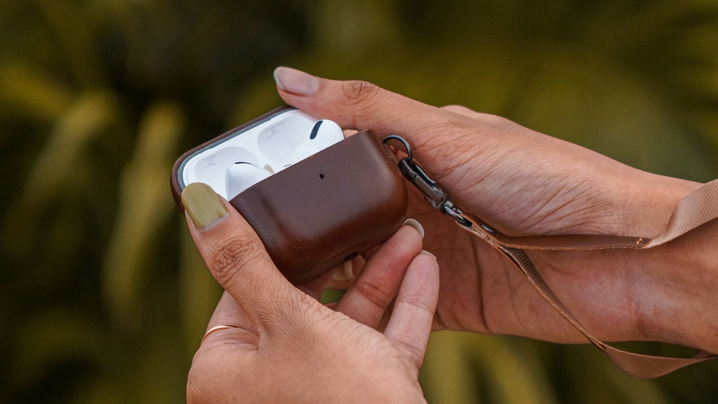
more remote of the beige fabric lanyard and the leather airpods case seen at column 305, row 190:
the beige fabric lanyard
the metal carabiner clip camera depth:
283mm
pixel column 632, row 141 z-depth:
394mm
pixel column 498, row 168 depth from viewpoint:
294mm
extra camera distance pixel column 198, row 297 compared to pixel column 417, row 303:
134mm
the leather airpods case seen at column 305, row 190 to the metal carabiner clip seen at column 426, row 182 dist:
47mm
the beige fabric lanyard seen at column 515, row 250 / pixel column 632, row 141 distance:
133mm
